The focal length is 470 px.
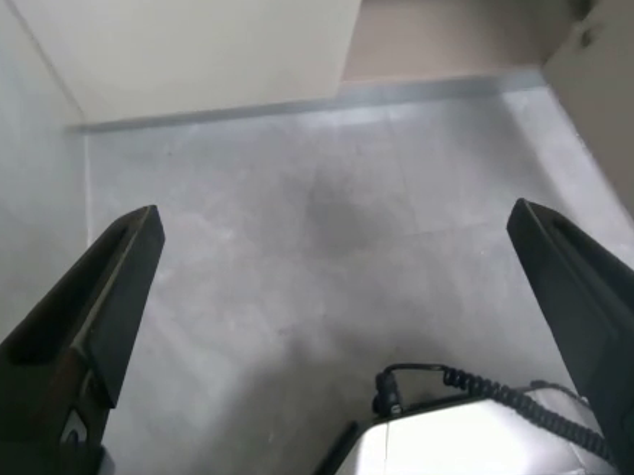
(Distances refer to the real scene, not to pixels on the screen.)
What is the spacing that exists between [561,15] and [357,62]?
13.44 inches

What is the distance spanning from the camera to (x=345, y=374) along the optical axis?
2.455ft

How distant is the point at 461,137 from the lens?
0.915m

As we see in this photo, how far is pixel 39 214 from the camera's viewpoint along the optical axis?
584mm

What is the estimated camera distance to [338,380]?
2.440 feet

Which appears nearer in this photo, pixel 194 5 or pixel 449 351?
pixel 194 5

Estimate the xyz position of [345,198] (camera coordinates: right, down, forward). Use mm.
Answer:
(50, -70, 848)

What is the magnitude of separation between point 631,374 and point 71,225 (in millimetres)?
745

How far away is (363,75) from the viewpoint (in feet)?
2.558

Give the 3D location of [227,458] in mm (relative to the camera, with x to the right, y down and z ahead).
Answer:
(-133, 327, 687)

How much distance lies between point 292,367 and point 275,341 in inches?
1.93

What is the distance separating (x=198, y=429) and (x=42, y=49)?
21.90 inches

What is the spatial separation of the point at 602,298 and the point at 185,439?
70.9 centimetres

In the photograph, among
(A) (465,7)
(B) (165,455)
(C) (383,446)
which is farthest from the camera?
(A) (465,7)

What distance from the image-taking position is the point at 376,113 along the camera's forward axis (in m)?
0.913

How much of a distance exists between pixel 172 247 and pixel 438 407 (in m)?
0.486

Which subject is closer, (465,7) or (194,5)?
(194,5)

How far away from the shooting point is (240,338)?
74.7 centimetres

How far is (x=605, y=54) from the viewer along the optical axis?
2.339 ft

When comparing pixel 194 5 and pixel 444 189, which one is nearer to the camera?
pixel 194 5

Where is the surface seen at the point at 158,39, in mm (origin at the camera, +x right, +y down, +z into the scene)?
(-199, -247, 581)

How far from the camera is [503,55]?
829 mm

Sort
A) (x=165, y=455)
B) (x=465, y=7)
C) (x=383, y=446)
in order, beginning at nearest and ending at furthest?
(x=383, y=446)
(x=165, y=455)
(x=465, y=7)
